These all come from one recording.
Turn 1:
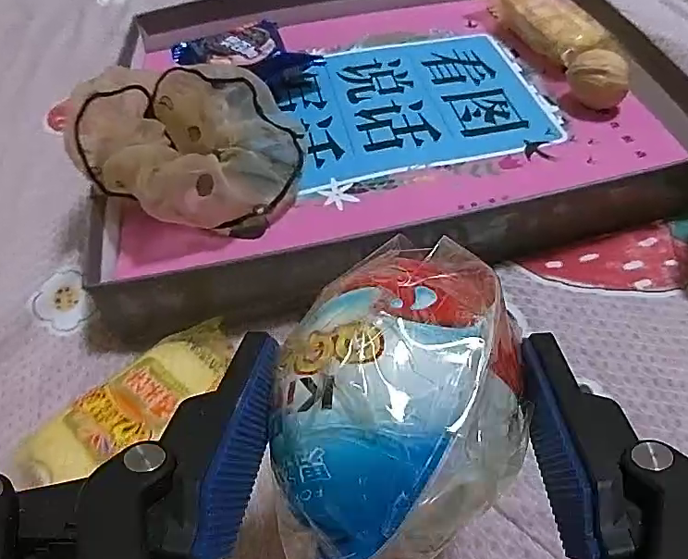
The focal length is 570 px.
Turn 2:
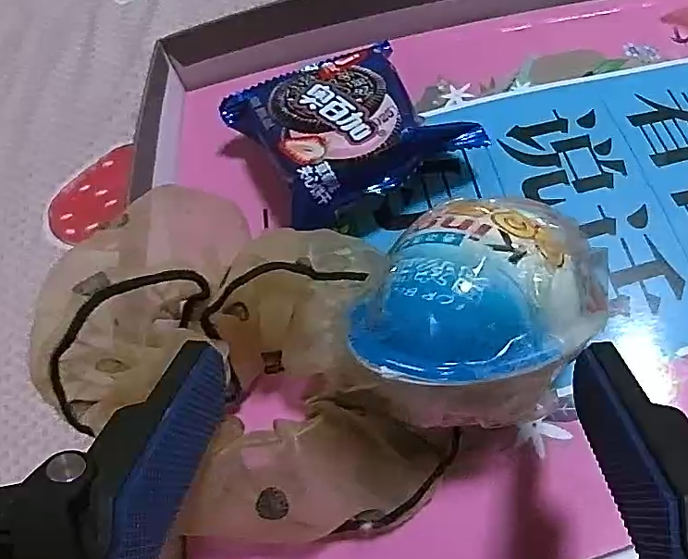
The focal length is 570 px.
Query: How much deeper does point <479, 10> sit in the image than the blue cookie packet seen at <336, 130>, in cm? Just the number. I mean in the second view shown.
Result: 4.2
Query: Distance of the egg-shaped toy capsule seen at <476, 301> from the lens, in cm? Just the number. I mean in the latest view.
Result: 10.7
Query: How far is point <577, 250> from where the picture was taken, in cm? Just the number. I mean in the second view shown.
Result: 11.8
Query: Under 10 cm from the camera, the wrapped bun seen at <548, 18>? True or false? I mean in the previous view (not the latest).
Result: false
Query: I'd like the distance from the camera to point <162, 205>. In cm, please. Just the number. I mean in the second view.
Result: 13.2
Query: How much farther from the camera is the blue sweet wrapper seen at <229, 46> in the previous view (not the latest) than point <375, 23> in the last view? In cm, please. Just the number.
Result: 8.2
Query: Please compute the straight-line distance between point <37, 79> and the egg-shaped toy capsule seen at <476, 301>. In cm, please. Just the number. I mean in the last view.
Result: 28.0
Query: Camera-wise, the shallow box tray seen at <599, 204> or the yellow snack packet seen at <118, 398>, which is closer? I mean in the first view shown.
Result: yellow snack packet
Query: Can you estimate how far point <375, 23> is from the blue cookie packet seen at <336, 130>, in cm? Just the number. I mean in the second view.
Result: 7.6
